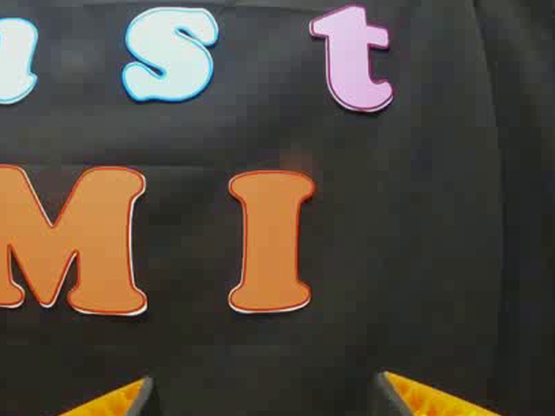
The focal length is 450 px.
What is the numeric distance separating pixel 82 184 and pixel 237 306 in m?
0.385

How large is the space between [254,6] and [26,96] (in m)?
0.544

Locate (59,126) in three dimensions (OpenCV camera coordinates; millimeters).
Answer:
(-419, -176, 751)

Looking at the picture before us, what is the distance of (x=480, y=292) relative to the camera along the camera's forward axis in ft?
3.012

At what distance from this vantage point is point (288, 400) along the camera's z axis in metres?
0.799

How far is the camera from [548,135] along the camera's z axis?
0.857 m

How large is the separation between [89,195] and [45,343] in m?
0.334

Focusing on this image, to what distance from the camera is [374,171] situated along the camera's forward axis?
0.902m

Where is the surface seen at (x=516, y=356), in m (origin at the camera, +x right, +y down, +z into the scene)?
(0.541, 0.384, 0.829)

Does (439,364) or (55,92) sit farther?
(439,364)

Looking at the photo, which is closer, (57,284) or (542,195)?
(57,284)

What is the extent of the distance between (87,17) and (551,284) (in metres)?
1.196

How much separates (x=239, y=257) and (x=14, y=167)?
1.554 feet

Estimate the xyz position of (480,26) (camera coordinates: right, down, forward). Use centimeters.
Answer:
(60.5, -59.5, 108.0)

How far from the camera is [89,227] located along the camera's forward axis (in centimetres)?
73.8

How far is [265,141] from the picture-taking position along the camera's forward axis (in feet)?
2.789

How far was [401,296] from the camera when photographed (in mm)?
878

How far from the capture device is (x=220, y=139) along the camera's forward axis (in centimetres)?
82.7

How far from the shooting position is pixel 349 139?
89.7 cm

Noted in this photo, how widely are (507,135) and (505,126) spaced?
31mm

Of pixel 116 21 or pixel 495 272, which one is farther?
pixel 495 272
